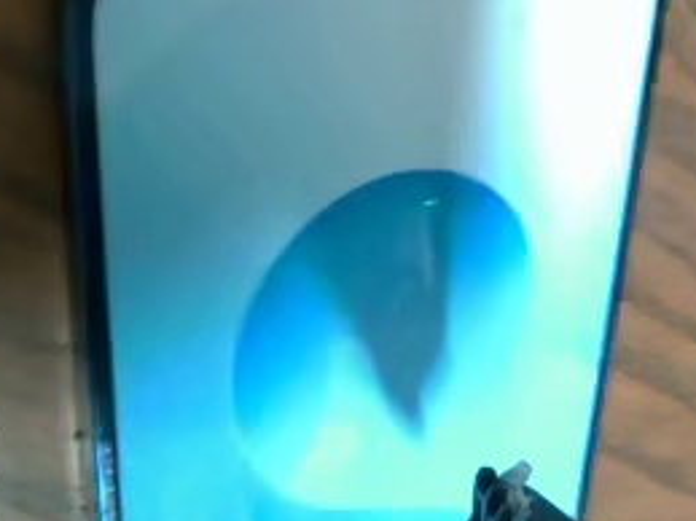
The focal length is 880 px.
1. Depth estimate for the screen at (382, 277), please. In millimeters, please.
105mm
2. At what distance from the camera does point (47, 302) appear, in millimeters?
91mm
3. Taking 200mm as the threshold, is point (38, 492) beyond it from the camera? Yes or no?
no
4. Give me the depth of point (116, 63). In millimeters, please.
80mm
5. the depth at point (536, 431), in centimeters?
12.9cm
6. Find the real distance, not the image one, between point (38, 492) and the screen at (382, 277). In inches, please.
1.9in
